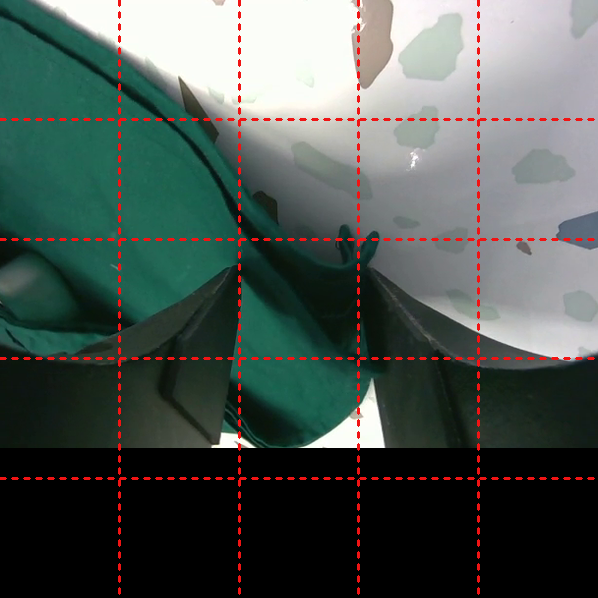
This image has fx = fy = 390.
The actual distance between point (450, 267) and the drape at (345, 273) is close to 3.7 centimeters.
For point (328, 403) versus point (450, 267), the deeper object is point (328, 403).
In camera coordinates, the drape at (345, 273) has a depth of 14.5 centimeters.
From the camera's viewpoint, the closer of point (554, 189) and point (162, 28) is point (554, 189).
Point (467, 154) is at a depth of 10.9 centimeters.
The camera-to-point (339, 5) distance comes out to 10.5 centimeters.
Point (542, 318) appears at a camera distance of 12.5 centimeters.
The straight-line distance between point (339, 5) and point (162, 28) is 6.8 centimeters.
